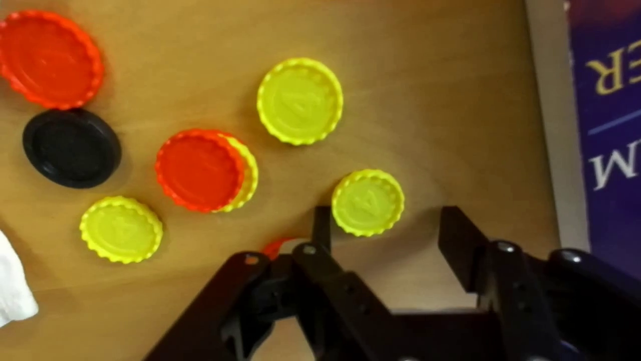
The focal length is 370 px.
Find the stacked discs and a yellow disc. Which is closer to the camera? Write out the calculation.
Stacked discs: pixel (200, 171), depth ≈ 13.7 cm
Yellow disc: pixel (368, 203), depth ≈ 16.0 cm
Comparison: 13.7 < 16.0
Closer: stacked discs
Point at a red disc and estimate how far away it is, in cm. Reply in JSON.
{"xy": [50, 59], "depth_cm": 12.3}
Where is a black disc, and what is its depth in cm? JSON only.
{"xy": [72, 147], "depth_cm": 13.7}
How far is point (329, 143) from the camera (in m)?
0.15
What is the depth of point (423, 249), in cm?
18.1
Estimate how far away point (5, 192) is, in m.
0.15
